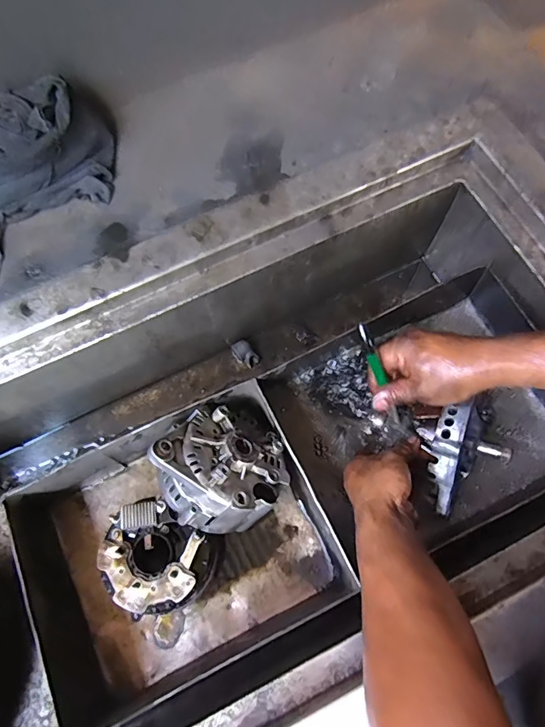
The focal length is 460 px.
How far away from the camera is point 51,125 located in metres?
0.484

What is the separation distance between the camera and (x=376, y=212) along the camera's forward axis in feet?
1.861

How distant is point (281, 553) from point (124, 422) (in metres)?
0.290

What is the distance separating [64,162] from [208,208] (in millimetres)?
166

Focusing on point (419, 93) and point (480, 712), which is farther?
point (419, 93)

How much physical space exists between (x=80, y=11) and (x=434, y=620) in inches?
26.21

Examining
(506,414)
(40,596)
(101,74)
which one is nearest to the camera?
(40,596)

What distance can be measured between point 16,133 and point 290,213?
1.006 ft

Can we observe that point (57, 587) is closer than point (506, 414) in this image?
Yes

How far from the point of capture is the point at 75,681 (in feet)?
1.513

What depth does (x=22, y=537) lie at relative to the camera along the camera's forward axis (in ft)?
1.698

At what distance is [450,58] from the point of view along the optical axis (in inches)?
23.47

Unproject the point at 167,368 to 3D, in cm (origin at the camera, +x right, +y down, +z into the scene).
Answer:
(-15.5, 0.8, 67.1)

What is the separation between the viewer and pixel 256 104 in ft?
1.900

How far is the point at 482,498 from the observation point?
0.592 meters

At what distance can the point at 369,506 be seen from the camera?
0.453 meters

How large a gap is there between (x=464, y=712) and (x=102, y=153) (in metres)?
0.619

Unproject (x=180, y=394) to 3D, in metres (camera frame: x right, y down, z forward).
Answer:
(-0.138, 0.046, 0.682)

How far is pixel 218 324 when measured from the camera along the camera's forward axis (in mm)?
620

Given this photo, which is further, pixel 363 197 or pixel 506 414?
pixel 506 414

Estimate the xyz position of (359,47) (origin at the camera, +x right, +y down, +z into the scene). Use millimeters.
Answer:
(110, -404, 597)

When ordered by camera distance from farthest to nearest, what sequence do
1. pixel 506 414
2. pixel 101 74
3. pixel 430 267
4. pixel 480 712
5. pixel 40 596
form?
pixel 430 267 > pixel 506 414 > pixel 101 74 > pixel 40 596 > pixel 480 712

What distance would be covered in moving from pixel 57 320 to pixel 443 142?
1.644ft
